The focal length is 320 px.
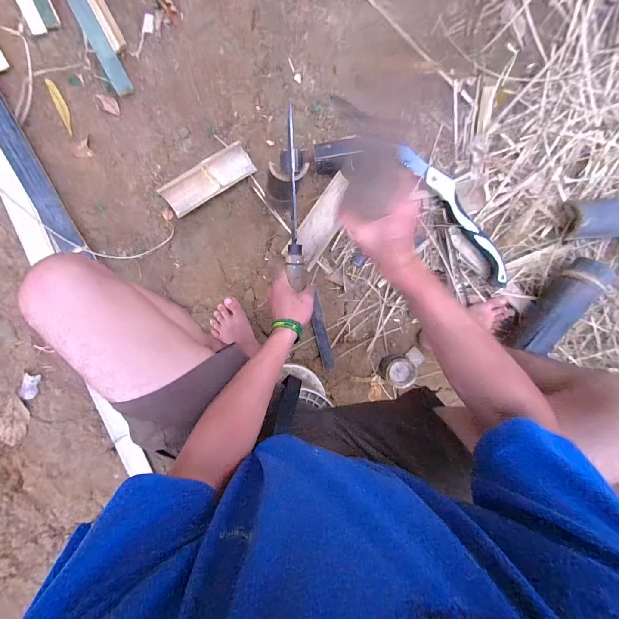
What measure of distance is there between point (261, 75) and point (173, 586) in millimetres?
891

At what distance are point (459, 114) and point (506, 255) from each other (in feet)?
1.18

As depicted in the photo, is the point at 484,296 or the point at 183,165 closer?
the point at 183,165

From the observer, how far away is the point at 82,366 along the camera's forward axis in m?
0.40

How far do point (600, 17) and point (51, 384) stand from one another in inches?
61.68

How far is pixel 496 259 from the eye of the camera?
76.5cm

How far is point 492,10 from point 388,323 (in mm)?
782

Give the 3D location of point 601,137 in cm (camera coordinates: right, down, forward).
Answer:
(70.7, -41.5, 77.3)

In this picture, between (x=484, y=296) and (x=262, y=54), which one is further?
(x=484, y=296)

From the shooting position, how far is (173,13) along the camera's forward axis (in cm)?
68.3

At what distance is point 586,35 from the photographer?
748 mm

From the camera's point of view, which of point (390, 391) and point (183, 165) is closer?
point (183, 165)

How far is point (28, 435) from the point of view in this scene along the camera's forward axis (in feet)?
2.55

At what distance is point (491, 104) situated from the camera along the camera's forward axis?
75.0 cm

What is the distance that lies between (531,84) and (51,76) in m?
1.08

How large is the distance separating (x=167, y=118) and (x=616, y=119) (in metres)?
1.06

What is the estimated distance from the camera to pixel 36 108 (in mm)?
690

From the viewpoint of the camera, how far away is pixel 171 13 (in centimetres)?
68.3

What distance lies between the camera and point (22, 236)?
0.70 meters

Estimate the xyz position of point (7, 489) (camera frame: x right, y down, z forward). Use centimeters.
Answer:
(-74.3, 44.3, 78.5)

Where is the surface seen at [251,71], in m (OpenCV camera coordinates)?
(-0.131, -0.536, 0.718)
